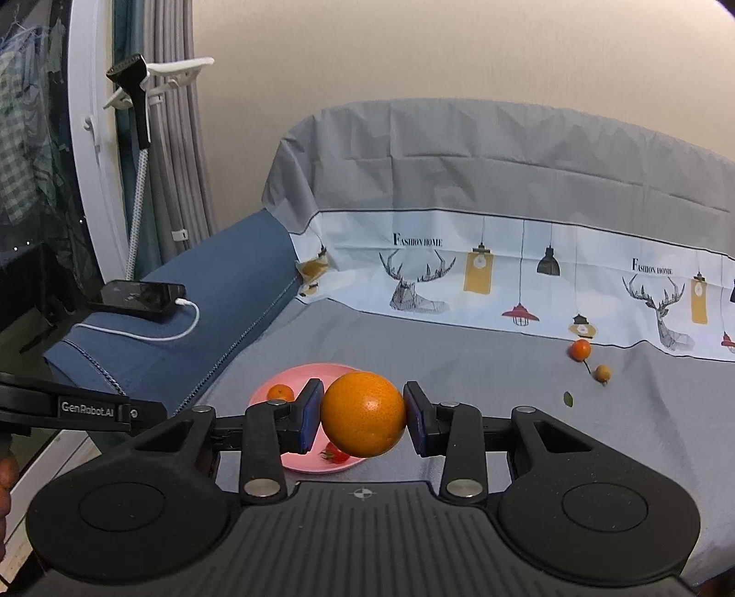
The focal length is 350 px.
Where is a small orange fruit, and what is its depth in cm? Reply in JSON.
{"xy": [363, 409], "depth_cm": 11.6}
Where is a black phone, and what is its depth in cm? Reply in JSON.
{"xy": [126, 297], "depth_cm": 42.0}
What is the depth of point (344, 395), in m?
0.121
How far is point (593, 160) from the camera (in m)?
0.627
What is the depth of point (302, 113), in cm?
90.0
